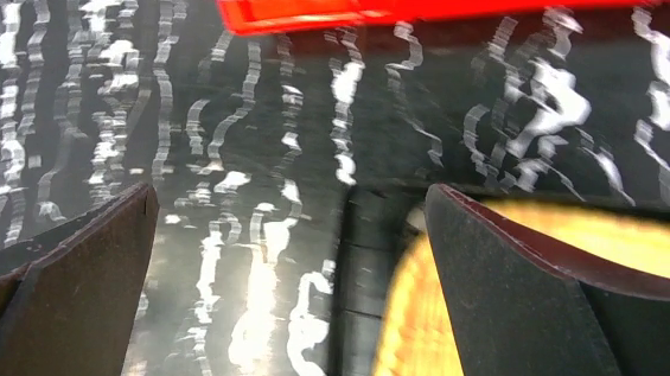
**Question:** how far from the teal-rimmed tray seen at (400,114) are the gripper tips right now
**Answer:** I can't tell, because I don't see any teal-rimmed tray.

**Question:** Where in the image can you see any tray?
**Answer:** (302,6)

